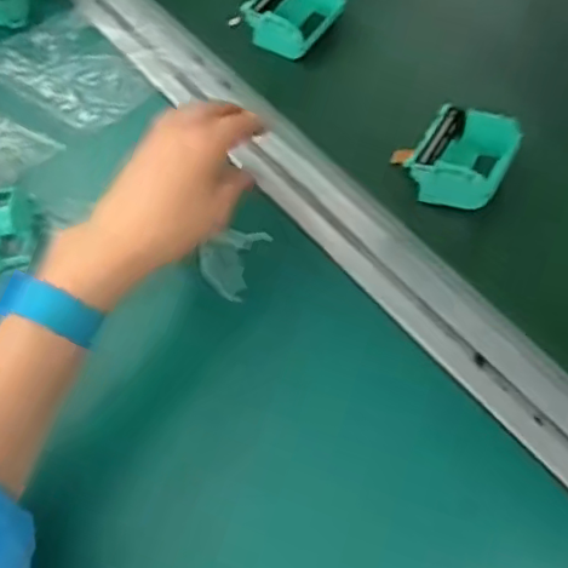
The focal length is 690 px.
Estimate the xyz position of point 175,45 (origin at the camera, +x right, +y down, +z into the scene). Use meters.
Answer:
(-0.092, -0.201, 0.576)

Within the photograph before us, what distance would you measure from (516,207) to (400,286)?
32.7 centimetres

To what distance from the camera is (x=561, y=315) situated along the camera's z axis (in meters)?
0.717

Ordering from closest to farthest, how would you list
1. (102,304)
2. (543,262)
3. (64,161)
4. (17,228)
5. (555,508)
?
(102,304) < (555,508) < (17,228) < (64,161) < (543,262)

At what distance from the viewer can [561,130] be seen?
2.351 feet

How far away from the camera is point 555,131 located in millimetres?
720

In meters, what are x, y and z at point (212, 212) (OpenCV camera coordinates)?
(-0.042, -0.042, 0.400)

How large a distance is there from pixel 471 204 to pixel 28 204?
1.054 feet

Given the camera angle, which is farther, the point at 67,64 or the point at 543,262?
the point at 543,262

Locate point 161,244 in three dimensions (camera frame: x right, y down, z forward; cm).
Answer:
(-6.9, -2.3, 38.6)

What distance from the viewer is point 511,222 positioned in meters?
0.749

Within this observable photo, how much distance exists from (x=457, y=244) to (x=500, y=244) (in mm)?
277

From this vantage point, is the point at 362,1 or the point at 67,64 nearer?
the point at 67,64

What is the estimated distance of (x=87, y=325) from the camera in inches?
14.97

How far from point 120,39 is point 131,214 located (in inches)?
10.78

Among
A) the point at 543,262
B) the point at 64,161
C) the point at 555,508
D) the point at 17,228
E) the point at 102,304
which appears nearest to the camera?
the point at 102,304

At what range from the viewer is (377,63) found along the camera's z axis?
77.3 cm

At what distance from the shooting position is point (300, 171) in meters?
0.520

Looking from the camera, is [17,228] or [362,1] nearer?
[17,228]

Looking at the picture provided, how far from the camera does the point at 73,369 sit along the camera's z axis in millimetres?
369

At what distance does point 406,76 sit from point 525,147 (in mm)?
152

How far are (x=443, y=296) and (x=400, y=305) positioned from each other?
0.100 ft

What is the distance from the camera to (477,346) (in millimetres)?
458
